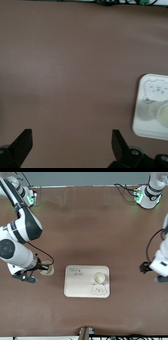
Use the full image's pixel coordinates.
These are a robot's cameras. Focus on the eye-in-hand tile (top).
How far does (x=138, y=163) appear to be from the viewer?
0.095 metres

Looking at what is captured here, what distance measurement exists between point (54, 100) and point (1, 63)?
0.249 metres

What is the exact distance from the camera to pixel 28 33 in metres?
0.497

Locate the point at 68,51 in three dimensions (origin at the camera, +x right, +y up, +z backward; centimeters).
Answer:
(-5.5, 11.8, -49.2)

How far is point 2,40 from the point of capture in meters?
0.504

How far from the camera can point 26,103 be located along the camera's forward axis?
1.675ft

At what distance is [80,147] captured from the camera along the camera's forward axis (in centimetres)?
50.6

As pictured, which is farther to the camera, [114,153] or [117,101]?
[117,101]

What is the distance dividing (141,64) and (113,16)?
194 millimetres

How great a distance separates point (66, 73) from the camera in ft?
1.627

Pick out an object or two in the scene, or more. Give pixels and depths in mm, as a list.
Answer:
- tray [141, 105]: 483 mm

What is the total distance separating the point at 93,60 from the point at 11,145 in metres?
0.409

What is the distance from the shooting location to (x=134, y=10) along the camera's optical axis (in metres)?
0.473

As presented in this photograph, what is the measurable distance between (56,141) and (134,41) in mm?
462

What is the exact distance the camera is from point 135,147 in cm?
49.4

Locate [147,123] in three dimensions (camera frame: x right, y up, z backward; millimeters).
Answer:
(226, -142, -485)

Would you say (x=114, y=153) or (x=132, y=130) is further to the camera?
(x=132, y=130)
